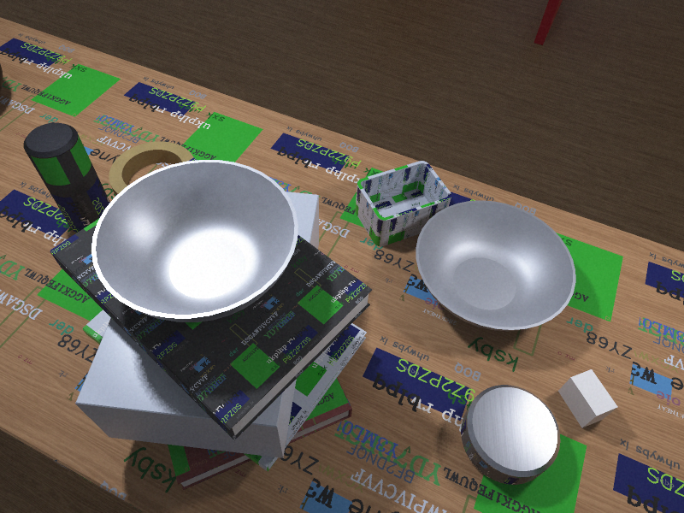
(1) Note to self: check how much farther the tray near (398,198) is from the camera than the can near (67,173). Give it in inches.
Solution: 5.2 inches.
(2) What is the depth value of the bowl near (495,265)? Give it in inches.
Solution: 24.9 inches.
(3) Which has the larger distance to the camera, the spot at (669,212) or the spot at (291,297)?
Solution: The spot at (669,212).
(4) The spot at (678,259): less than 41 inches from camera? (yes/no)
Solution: Yes.
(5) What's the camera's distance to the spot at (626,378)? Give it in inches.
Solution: 21.9 inches.
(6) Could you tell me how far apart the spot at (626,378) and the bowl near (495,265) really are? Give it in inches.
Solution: 7.1 inches.
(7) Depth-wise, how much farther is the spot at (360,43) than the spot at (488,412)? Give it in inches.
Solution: 77.8 inches.
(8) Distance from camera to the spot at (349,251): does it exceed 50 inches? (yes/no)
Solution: No.
